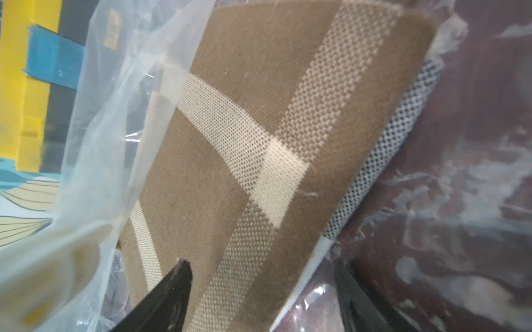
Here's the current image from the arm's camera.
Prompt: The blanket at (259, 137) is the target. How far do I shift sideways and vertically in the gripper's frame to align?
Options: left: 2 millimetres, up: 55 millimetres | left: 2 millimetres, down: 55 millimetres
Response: left: 2 millimetres, up: 55 millimetres

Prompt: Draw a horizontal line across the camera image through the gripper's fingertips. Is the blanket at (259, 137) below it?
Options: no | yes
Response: no

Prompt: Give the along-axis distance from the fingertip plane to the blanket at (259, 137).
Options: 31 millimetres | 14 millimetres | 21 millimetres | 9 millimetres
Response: 31 millimetres

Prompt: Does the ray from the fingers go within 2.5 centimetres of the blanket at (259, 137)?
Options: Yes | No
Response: No

